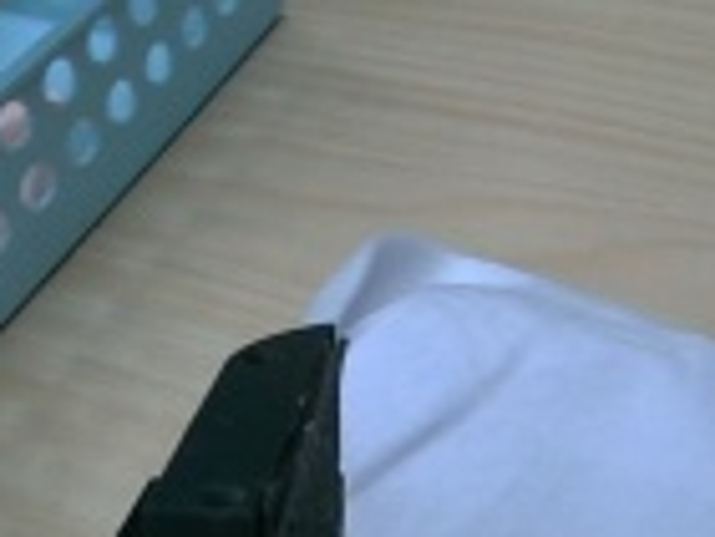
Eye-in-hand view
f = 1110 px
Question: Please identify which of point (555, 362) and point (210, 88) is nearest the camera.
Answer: point (555, 362)

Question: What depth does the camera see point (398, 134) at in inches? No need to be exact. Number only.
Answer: 11

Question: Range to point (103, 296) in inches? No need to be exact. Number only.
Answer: 9

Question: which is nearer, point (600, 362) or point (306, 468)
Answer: point (306, 468)

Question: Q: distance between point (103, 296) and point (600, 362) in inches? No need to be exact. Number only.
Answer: 4

